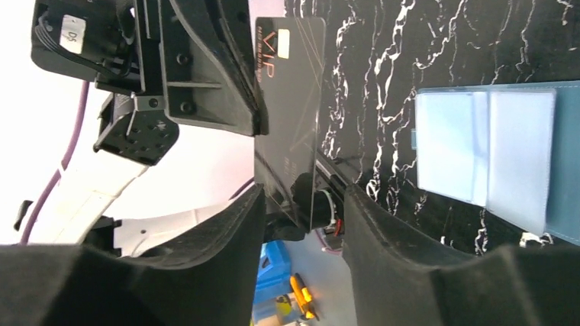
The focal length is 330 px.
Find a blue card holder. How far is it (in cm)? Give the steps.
Location: (504, 138)
Opposite edges: (500, 216), (506, 85)
Apparent size = sqrt((506 - 500)**2 + (216 - 85)**2) = 131 px
True size ~ 10.0 cm
Depth = focal length * true size / apparent size = 330 * 10.0 / 131 = 25.2 cm
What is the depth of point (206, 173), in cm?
80.5
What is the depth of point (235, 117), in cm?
17.3
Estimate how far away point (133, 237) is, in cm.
44.2
